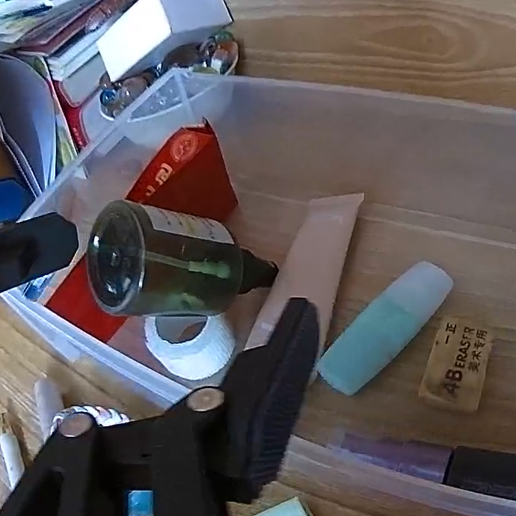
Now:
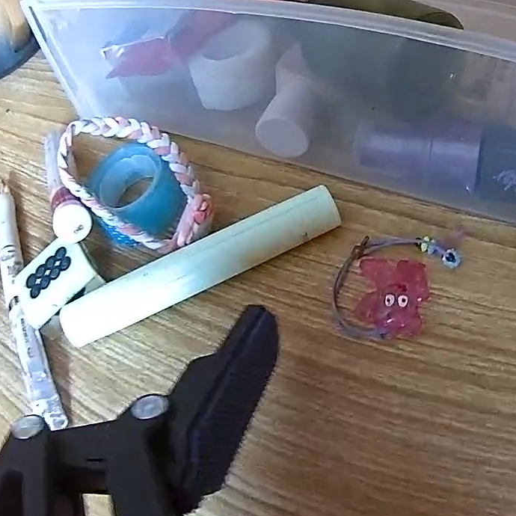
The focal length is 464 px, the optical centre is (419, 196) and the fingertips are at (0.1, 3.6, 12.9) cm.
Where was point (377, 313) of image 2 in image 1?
out of view
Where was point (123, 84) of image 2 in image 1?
[92, 347]
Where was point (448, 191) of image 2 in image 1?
[417, 488]
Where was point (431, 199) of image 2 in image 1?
[401, 495]
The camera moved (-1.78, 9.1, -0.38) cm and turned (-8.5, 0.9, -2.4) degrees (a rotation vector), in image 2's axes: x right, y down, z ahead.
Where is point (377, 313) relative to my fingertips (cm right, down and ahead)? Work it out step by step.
In image 1: out of view, so can't triangulate
Estimated depth ≈ 13.7 cm
Right of the camera = (x − centre x) × depth / focal length = (377 − 419) × 13.7 / 464 = -1.2 cm
Down from the camera = (y − centre y) × depth / focal length = (313 − 196) × 13.7 / 464 = 3.5 cm
Offset = (right, down, depth) − fingertips = (-1.2, 3.5, 13.7) − (0.1, 3.6, 12.9) = (-1.3, -0.1, 0.8) cm
Between the fingers? maybe
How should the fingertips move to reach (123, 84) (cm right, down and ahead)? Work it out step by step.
In image 1: (92, 347)
Lens distortion: too large to triangulate
Estimated depth ≈ 16.7 cm
Right of the camera ≈ -12.8 cm
Down from the camera ≈ -4.9 cm
Offset = (right, down, depth) − fingertips = (-12.8, -4.9, 16.7) − (0.1, 3.6, 12.9) = (-12.9, -8.5, 3.8) cm
Between the fingers? no
